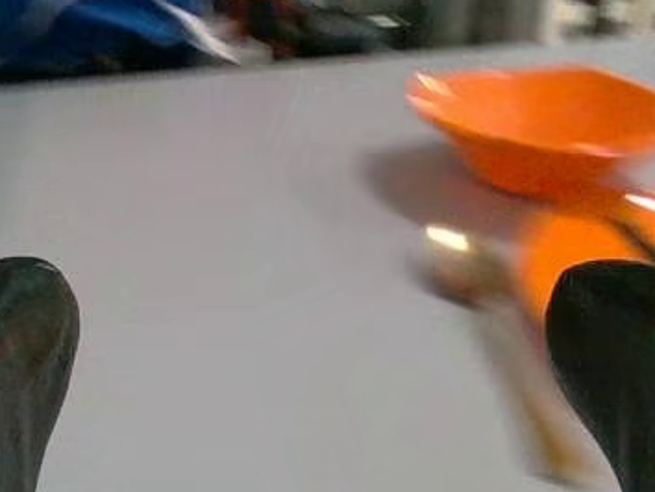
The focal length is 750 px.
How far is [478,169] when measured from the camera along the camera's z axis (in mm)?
512

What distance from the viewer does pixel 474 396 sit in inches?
12.91

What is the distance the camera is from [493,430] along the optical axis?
310mm

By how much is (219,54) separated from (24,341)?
2.806 ft

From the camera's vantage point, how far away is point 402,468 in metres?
0.291

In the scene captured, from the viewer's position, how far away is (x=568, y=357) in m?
0.102

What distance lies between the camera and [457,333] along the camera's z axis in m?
0.367

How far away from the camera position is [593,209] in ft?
1.564

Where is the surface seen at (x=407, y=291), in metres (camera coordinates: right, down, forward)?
(0.041, 0.024, 0.401)

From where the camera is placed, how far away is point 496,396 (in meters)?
0.328

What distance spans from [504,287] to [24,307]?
343 mm

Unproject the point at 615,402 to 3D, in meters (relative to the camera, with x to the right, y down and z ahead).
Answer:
(0.033, 0.018, 0.091)

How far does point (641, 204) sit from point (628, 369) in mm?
426

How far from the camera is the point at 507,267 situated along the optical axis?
42.1 centimetres

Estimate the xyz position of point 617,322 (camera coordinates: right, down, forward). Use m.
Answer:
(0.033, 0.009, 0.090)

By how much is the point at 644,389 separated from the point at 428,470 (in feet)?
0.712
